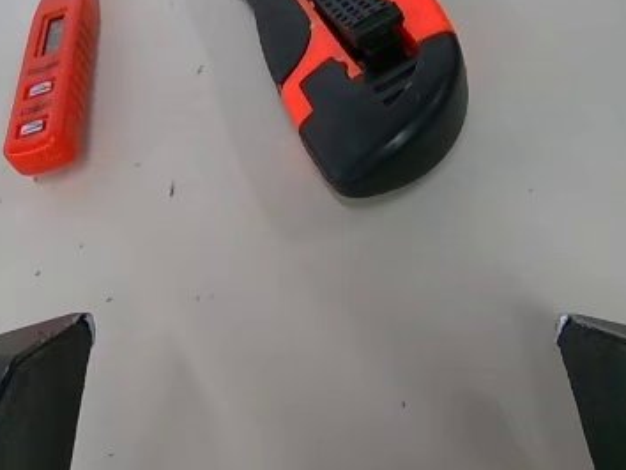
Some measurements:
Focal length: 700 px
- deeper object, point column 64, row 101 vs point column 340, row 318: point column 64, row 101
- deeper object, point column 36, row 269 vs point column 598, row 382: point column 36, row 269
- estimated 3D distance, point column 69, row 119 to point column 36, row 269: 3.8 centimeters
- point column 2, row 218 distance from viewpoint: 16.2 centimeters
